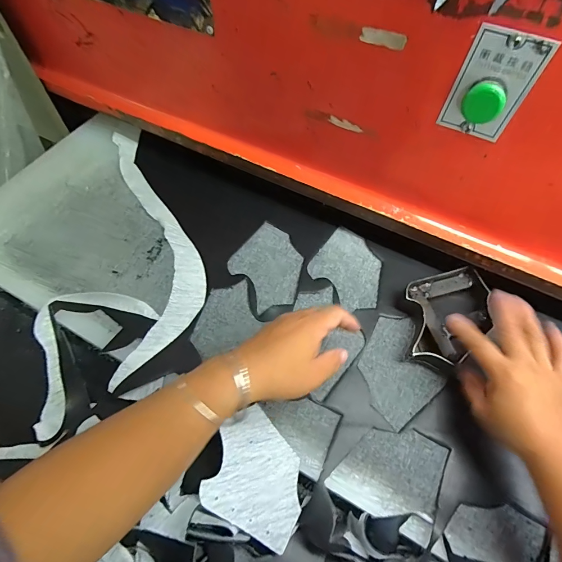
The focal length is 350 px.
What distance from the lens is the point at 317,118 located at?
1.382 ft

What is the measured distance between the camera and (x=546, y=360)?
13.64 inches

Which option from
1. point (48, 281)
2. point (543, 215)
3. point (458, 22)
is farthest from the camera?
point (48, 281)

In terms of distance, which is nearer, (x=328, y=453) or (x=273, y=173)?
(x=328, y=453)

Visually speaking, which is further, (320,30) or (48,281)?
(48,281)

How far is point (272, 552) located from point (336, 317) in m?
0.243

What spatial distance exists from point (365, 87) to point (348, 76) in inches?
0.87

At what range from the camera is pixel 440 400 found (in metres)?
0.410

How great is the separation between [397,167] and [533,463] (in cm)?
32.7

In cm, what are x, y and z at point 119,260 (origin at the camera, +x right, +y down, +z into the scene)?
(-23.0, -2.9, 49.2)

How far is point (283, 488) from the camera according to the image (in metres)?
0.358

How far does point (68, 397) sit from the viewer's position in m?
0.421

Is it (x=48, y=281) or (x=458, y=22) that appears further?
(x=48, y=281)

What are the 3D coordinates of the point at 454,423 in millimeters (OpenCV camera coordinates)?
(201, 165, 400)

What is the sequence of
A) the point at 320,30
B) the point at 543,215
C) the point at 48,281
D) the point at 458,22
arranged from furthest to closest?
1. the point at 48,281
2. the point at 543,215
3. the point at 320,30
4. the point at 458,22

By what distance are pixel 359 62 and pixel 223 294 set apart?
308 millimetres

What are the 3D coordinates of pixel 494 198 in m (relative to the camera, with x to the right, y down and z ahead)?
(0.244, -0.094, 0.394)

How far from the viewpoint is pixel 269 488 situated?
0.359 m

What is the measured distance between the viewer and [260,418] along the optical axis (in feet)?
1.263

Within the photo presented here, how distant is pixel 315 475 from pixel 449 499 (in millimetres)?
142

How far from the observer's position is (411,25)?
30.1 cm

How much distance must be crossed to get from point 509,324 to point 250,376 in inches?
11.06

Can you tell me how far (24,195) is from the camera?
52.6 cm
